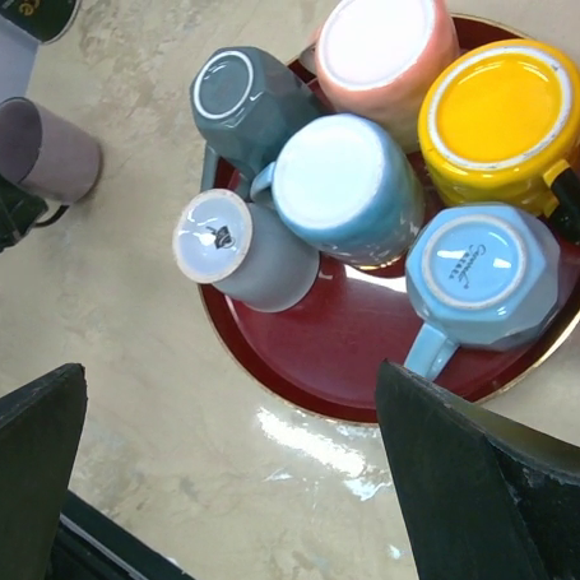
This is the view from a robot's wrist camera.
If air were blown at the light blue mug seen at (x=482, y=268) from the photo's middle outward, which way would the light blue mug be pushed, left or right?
Right.
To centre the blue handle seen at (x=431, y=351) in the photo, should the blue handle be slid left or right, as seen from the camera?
Left.
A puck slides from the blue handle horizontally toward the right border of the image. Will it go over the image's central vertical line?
No.
